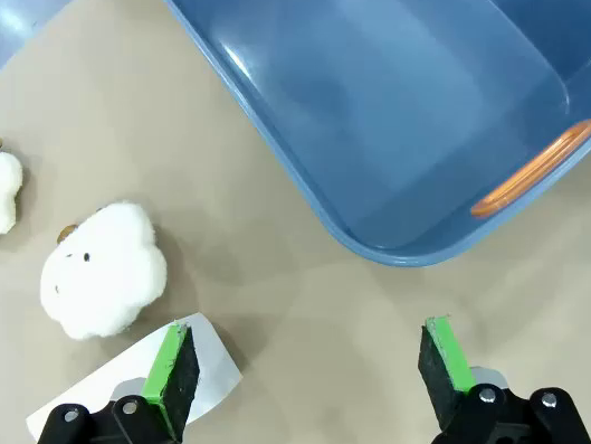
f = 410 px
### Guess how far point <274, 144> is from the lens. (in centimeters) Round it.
16 cm.

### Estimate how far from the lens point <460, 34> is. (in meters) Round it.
The camera is 0.24 m from point <460, 34>.

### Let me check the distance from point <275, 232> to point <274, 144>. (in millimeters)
Roughly 103 mm in a straight line.

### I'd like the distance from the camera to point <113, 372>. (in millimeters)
The camera is 183 mm from point <113, 372>.

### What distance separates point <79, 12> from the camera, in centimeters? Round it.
Looks like 30 cm.

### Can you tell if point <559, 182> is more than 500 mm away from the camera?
no

